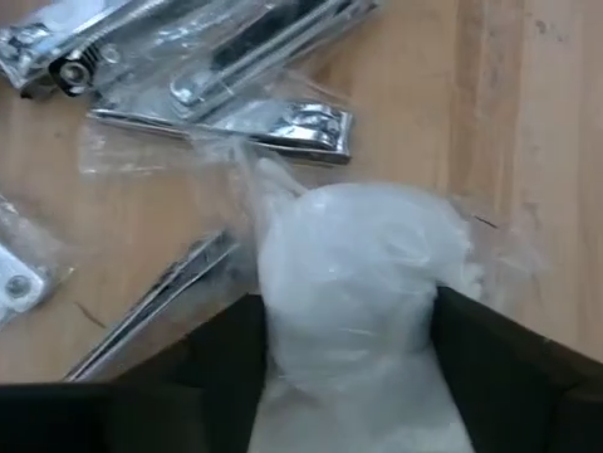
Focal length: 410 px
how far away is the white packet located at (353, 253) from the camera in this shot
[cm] 9.8 cm
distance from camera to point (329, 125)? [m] 0.120 m
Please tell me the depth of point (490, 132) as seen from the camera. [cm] 13.1 cm
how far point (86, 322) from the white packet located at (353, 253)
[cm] 7.9 cm
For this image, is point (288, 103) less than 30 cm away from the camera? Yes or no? yes
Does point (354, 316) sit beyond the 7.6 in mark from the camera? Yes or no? no
